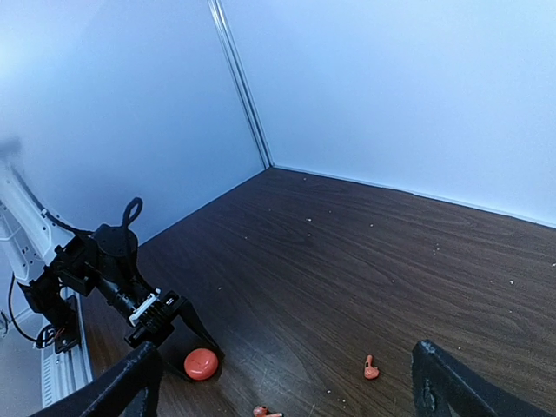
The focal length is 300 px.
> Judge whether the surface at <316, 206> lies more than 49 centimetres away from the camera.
yes
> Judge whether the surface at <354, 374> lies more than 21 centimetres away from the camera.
yes
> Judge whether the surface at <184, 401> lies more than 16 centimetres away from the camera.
yes
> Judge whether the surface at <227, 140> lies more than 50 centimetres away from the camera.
yes
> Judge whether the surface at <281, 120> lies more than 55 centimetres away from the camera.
yes
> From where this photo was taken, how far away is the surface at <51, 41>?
I'd say 0.518 metres.
